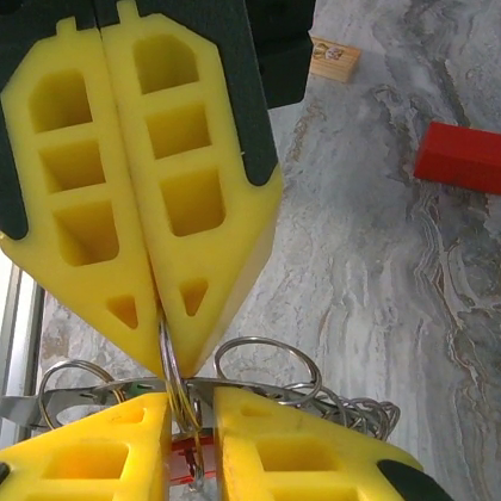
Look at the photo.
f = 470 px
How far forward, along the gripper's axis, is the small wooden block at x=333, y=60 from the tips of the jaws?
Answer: 0.353 m
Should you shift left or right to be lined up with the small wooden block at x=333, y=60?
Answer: right
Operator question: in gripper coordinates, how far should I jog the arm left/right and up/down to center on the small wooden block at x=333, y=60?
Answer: right by 0.125 m, then up by 0.039 m
